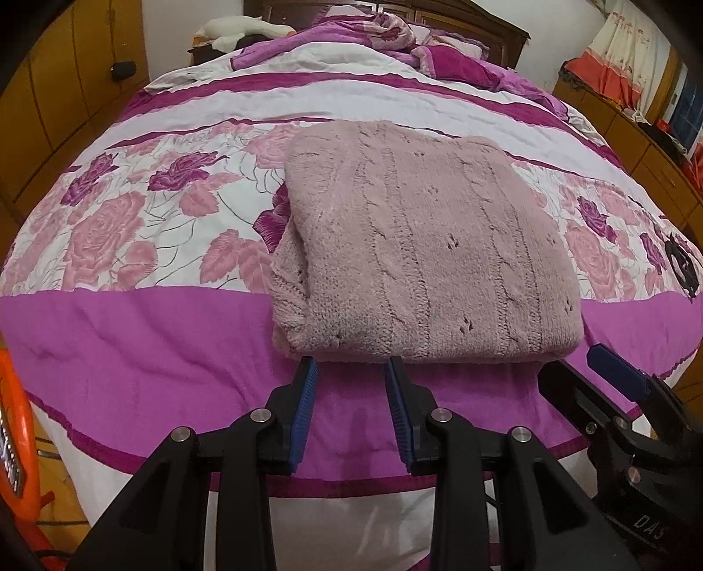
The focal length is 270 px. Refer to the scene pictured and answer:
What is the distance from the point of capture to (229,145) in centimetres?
25.6

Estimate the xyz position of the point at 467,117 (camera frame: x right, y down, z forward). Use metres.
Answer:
(0.213, -0.326, 0.386)

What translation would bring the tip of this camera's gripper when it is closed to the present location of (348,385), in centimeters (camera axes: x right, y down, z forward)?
(-0.2, 2.0, 2.5)

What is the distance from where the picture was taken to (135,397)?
0.120 meters

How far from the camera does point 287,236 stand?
0.142 m

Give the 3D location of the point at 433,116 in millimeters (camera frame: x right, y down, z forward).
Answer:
(138, -299, 366)

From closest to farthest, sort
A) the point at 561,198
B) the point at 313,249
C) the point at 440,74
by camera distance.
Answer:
the point at 313,249 → the point at 561,198 → the point at 440,74

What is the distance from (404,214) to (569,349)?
14.3cm

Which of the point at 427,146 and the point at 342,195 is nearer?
the point at 342,195

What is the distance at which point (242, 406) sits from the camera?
13.6cm

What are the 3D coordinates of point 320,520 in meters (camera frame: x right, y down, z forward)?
(-0.019, 0.134, 0.118)

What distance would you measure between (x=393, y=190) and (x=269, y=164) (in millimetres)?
137

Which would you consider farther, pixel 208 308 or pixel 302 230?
pixel 208 308

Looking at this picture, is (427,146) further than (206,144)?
No

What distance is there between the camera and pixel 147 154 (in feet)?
0.835

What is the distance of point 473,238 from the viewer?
0.500 feet

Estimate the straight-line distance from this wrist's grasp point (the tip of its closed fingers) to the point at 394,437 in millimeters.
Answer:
63

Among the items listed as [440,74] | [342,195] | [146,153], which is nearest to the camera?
[342,195]

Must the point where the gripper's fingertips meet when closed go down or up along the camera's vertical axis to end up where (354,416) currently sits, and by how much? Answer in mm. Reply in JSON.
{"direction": "down", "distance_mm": 38}

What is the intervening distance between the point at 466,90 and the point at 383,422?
0.832 metres

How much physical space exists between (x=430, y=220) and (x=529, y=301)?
0.079 m

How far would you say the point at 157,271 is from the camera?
163 millimetres

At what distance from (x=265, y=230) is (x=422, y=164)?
129 millimetres

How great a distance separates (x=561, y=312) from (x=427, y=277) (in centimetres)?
9.4

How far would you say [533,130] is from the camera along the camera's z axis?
1.400 feet

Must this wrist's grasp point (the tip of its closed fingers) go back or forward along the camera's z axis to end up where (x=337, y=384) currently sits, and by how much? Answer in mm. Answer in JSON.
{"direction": "forward", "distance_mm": 25}

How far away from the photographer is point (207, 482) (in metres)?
0.060
